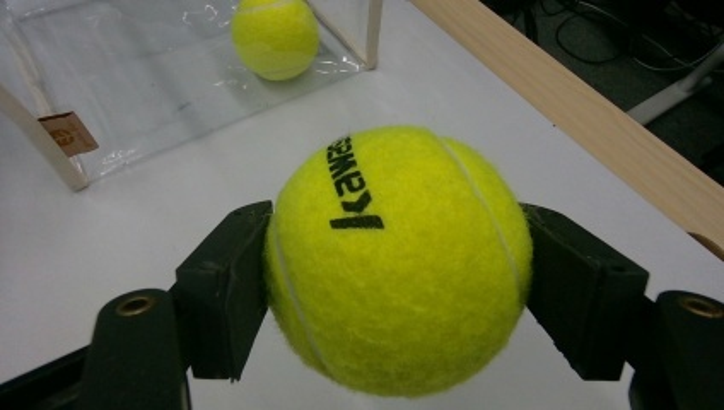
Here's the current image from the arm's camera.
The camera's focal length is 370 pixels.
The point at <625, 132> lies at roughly 33.9cm from the camera.
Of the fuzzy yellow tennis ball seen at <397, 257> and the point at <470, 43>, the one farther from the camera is the point at <470, 43>.
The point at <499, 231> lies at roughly 7.4cm from the camera.
